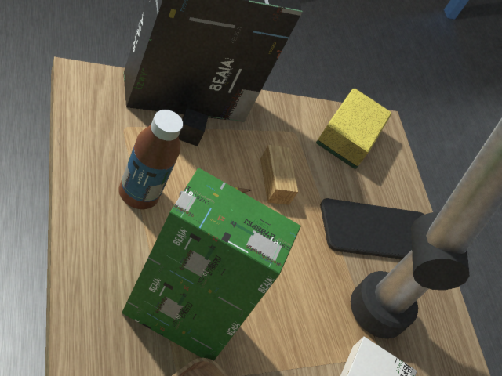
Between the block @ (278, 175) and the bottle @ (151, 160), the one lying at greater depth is the block.
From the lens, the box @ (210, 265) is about 0.623 metres away.
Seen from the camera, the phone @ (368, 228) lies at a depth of 0.908 metres.
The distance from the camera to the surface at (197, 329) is 0.696 metres.
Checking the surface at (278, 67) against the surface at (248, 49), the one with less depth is the surface at (248, 49).
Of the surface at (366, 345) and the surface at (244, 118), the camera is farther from the surface at (244, 118).
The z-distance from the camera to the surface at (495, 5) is 3.033 metres.
